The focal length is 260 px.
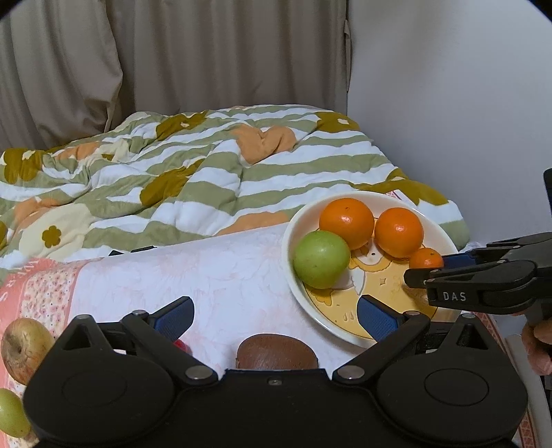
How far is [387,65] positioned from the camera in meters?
0.778

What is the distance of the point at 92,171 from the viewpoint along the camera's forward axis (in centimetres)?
69.6

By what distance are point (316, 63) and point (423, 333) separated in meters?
1.400

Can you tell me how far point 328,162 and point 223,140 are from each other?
33.4 cm

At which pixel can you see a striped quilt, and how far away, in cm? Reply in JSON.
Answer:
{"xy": [206, 179], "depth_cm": 60.9}

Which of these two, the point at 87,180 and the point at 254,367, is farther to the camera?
the point at 87,180

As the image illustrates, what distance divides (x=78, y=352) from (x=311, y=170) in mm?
724

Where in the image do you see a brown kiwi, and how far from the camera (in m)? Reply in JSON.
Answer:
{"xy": [276, 351], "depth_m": 0.174}

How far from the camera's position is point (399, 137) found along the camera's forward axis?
0.876m

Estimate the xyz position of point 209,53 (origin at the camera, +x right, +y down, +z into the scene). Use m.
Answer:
(-0.313, -0.888, 0.957)

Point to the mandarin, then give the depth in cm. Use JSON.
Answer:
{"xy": [426, 258], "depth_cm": 21.8}

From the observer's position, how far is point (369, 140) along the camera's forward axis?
0.813 metres

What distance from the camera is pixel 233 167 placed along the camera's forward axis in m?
0.682

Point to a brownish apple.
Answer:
[24, 348]

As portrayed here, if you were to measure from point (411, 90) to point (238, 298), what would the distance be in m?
0.924

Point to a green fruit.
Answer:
(10, 416)

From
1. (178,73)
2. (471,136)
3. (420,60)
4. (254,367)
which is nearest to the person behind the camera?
(254,367)

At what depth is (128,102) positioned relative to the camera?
3.255ft

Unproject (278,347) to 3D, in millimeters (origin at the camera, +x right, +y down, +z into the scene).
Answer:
(2, 78, 176)

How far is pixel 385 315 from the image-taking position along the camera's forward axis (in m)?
0.108

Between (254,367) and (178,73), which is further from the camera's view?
(178,73)

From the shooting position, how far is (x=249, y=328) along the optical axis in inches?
8.77
